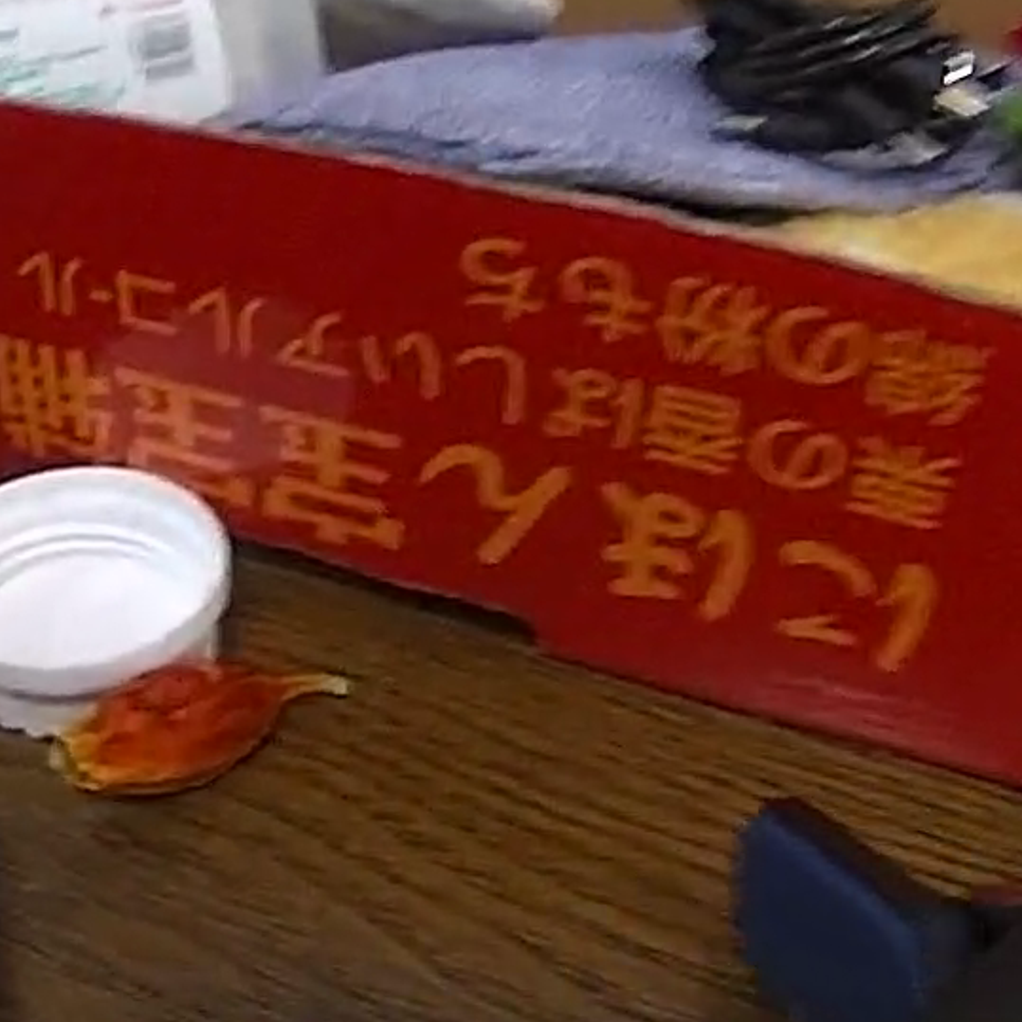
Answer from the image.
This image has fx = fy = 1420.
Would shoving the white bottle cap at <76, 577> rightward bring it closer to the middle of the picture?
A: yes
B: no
A
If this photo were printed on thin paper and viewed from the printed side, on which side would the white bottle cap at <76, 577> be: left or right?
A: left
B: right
A
